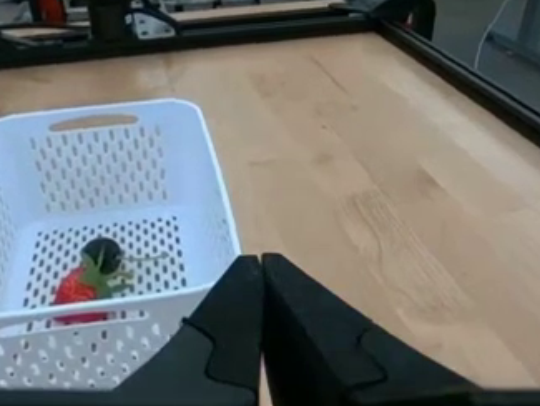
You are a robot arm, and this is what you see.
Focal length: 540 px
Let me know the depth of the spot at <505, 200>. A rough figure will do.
0.45m
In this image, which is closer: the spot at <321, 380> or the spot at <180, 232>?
The spot at <321, 380>
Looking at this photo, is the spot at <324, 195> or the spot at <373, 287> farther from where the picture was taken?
The spot at <324, 195>
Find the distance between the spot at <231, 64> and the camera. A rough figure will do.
0.72m
